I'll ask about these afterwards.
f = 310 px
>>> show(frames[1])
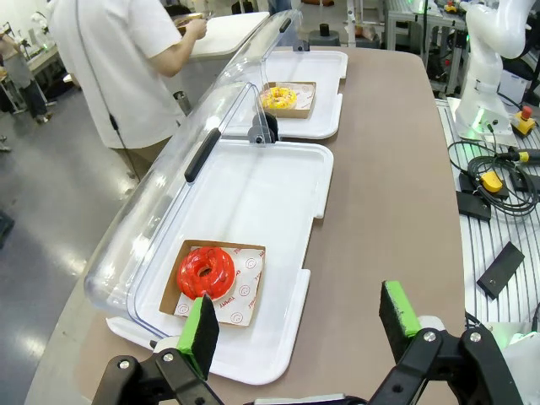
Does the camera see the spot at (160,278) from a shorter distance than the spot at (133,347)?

no

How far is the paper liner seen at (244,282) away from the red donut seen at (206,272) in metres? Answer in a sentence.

That's roughly 0.060 meters.

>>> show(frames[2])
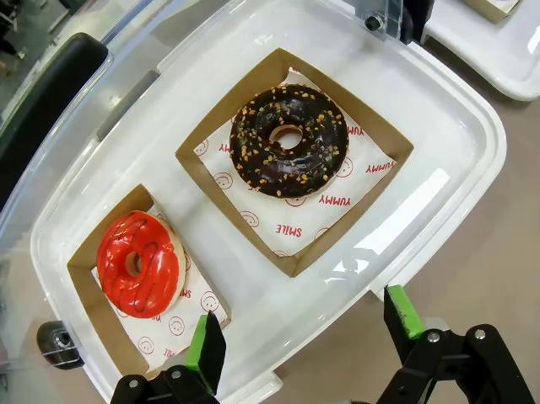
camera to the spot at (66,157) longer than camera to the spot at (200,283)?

yes

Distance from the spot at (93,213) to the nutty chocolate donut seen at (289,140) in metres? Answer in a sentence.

It comes to 0.219 meters.

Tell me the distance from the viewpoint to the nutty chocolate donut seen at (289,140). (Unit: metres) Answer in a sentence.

The nutty chocolate donut seen at (289,140) sits about 0.237 meters away.

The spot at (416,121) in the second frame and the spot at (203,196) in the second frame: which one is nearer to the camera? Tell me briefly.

Looks like the spot at (416,121) in the second frame.

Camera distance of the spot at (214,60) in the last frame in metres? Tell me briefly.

Roughly 0.285 meters from the viewpoint.

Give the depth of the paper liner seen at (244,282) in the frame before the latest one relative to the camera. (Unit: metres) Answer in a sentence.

I'd say 0.460 meters.

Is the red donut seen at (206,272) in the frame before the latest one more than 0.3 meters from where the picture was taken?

yes

